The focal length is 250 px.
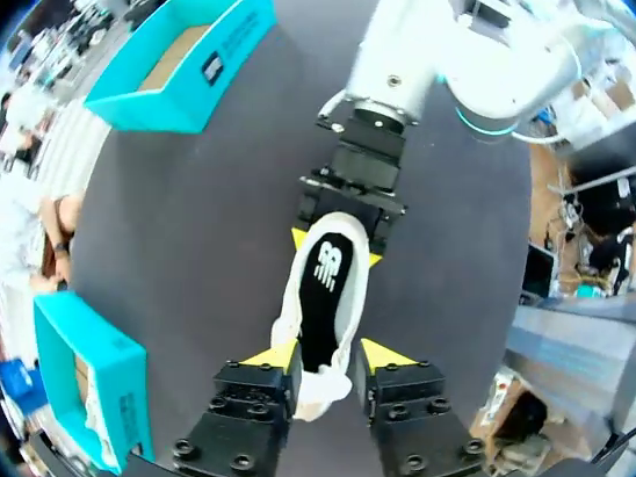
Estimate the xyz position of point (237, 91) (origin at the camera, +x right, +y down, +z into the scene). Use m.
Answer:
(-0.159, -0.285, 0.396)

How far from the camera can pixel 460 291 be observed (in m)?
0.338

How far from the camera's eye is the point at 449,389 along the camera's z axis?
12.55 inches

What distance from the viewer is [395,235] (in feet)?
1.159

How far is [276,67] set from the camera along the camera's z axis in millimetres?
399

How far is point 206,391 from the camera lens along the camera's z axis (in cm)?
33.4

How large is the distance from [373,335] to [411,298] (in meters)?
0.080

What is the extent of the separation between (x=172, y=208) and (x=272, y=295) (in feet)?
0.765

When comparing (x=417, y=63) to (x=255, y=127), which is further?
(x=255, y=127)

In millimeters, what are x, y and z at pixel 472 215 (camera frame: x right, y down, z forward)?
(258, -41, 351)

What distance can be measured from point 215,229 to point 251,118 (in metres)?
0.201

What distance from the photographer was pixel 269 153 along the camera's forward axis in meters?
0.376

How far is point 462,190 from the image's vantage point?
14.03 inches

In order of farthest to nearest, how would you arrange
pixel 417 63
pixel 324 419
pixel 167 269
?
1. pixel 167 269
2. pixel 324 419
3. pixel 417 63

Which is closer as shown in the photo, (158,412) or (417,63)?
(417,63)

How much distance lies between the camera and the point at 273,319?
0.347 meters

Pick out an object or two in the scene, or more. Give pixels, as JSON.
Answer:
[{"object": "black insole", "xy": [323, 298]}]

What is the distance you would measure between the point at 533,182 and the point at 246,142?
1.692 meters
